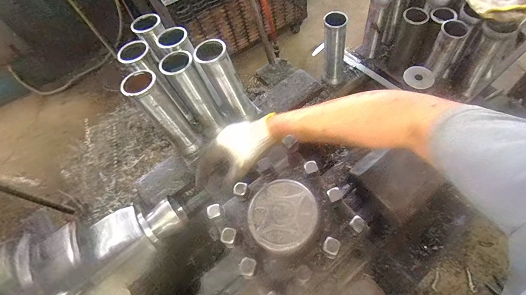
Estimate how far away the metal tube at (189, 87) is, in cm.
51.0
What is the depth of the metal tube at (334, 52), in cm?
68.8
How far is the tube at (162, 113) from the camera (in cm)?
50.4
